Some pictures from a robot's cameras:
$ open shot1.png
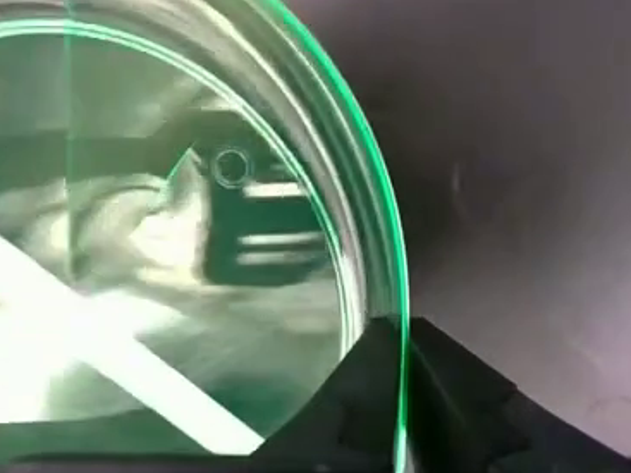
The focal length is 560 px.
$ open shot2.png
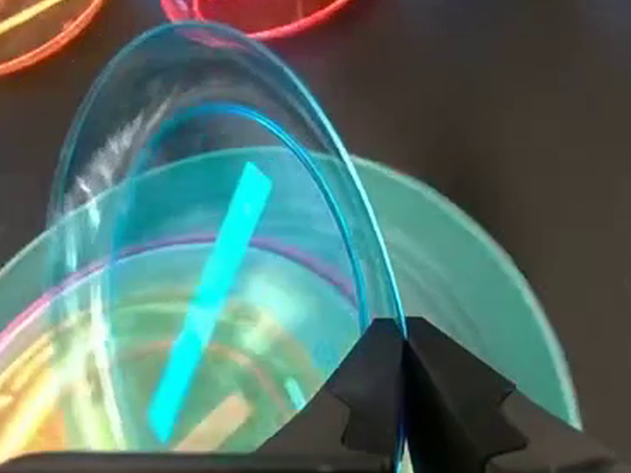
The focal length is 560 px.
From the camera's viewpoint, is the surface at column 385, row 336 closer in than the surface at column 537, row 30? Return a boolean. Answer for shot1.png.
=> True
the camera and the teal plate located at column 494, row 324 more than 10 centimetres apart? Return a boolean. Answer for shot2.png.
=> True
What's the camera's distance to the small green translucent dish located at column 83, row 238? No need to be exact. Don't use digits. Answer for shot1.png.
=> Thirteen centimetres
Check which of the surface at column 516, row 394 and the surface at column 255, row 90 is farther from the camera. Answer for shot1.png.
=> The surface at column 255, row 90
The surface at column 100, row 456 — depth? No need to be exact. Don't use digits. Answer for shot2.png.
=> Four centimetres
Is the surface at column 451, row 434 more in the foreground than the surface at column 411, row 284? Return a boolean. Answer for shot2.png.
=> True
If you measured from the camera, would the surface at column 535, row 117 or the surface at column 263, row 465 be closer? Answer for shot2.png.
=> The surface at column 263, row 465
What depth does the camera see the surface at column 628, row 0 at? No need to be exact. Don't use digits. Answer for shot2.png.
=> Thirty centimetres
